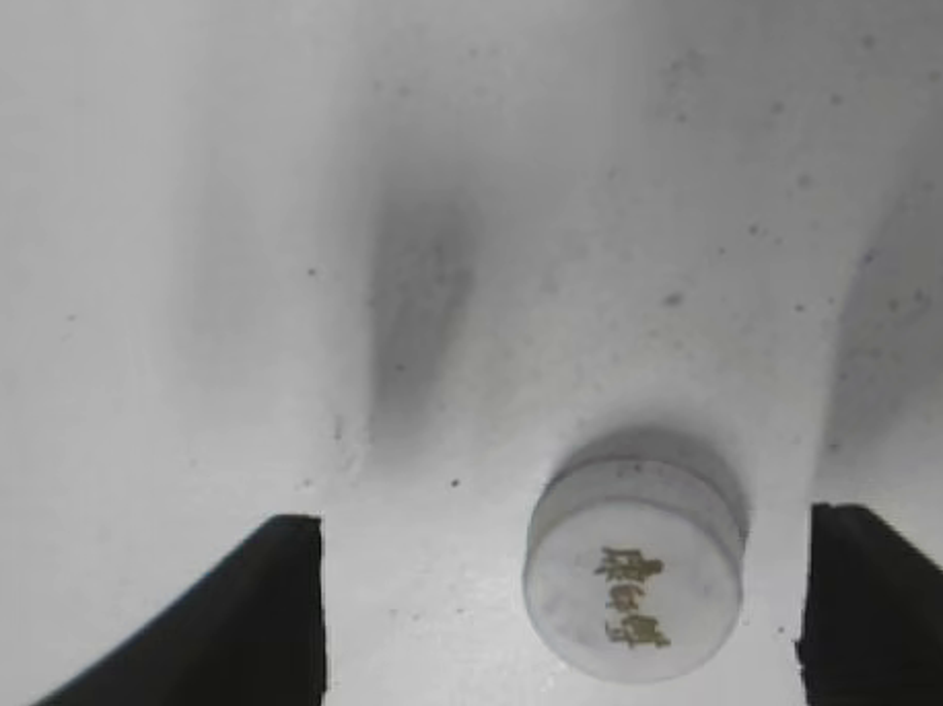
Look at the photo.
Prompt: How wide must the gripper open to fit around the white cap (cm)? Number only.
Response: 2.7

